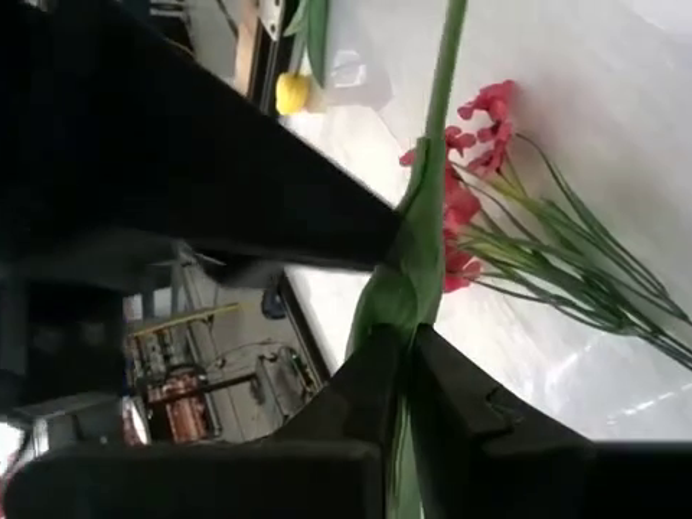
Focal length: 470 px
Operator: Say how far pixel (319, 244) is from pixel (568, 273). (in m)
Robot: 0.217 m
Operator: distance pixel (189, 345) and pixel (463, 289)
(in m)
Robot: 3.938 m
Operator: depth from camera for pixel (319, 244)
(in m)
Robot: 0.102 m
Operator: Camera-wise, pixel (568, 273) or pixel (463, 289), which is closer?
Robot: pixel (568, 273)
